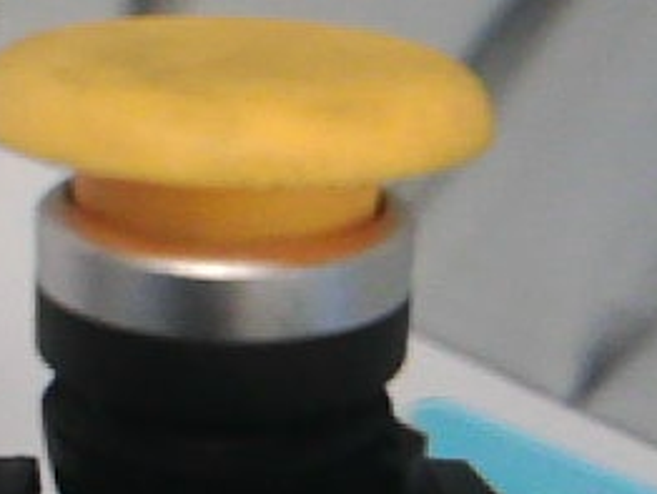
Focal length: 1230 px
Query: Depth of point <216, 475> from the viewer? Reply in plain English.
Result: The distance from the camera to point <216, 475> is 9.0 cm.
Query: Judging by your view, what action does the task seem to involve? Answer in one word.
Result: Pressing
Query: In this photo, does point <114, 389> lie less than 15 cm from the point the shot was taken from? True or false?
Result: true
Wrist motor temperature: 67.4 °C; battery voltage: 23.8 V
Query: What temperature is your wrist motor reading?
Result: My wrist motor is reading 67.4 °C.
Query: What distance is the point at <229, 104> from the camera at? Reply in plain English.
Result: The point at <229, 104> is at a depth of 8.5 cm.
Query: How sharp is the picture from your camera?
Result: The picture is rather soft and grainy, and the background is blurry.
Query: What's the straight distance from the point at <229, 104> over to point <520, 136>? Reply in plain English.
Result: distance from the point at <229, 104> to point <520, 136> is roughly 42.0 cm
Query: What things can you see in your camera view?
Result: I can see a yellow mushroom-shaped push button with a silver collar and black base, a pale surface with a light blue patch, and a grey background.
